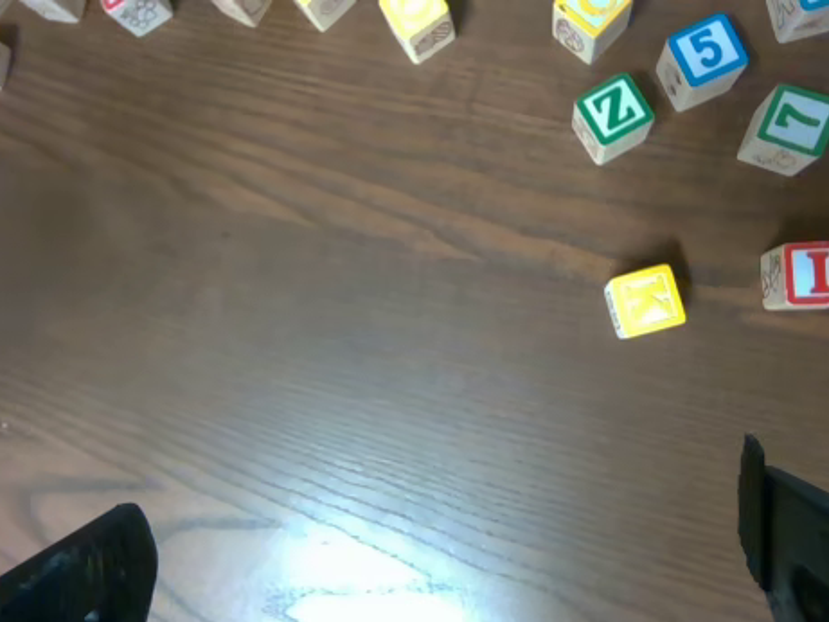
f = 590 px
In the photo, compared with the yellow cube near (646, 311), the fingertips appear lower.
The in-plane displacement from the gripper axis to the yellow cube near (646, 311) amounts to 10.6 centimetres right and 4.4 centimetres down.
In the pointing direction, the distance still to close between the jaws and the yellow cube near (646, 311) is 19.2 centimetres.
